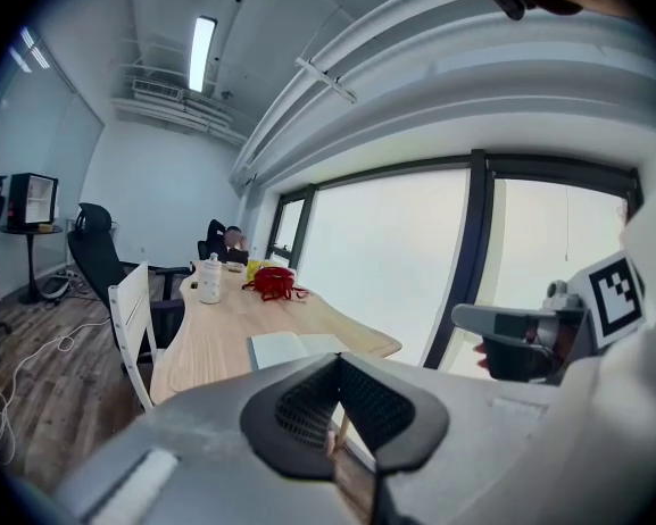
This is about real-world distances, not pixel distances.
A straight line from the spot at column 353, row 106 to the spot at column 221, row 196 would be 3.00 meters long.
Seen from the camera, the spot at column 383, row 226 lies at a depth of 1.20 meters.
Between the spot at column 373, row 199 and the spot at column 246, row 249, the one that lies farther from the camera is the spot at column 246, row 249.
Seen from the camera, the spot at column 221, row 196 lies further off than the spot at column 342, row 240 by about 1.36 meters.
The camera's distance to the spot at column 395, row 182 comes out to 1.17 meters.
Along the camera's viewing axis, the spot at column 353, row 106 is 0.87 meters out.
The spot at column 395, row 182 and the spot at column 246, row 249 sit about 1.63 meters from each other.
